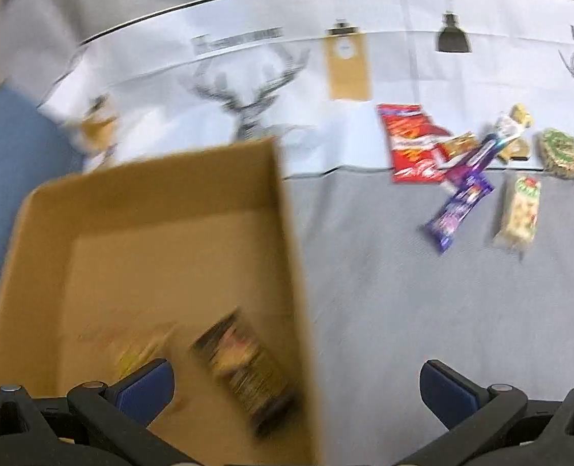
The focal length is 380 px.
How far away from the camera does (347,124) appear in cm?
49.8

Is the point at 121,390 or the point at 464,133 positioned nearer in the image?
the point at 121,390

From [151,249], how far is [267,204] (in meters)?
0.137

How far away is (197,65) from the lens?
0.514m

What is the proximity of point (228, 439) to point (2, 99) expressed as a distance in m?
0.556

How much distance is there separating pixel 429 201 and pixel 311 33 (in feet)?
0.960

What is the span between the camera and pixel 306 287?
15.40 inches

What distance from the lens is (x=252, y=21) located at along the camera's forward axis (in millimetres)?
486

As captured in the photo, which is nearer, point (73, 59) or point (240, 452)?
point (240, 452)

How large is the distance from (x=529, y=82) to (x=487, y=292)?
36.0 centimetres

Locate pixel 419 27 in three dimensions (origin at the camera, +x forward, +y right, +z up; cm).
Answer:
(46.8, 18.7, 30.4)

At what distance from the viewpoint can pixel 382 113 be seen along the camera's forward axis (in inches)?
19.76

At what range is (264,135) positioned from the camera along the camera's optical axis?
0.508m

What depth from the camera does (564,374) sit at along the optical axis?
0.970ft

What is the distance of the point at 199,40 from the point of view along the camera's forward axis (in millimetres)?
494

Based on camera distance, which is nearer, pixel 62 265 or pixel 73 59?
pixel 62 265

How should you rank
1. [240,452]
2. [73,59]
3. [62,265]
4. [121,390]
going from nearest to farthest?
[121,390]
[240,452]
[62,265]
[73,59]

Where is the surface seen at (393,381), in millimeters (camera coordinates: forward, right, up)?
(325, 100, -138)

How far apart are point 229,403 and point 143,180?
0.749 feet

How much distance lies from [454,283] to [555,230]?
0.173 meters

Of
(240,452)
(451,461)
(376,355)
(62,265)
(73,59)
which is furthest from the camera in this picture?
(73,59)

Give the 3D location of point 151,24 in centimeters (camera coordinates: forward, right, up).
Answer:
(46.6, -19.6, 30.7)

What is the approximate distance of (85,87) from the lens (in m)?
0.456
